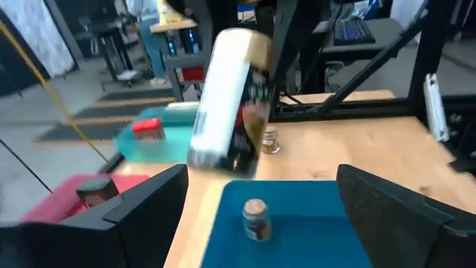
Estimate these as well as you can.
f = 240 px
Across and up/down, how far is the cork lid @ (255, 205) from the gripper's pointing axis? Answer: right by 0.4 in, then down by 6.1 in
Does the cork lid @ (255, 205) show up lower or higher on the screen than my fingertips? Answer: lower
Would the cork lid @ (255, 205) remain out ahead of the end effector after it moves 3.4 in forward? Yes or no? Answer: yes
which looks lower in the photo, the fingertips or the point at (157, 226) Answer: the point at (157, 226)
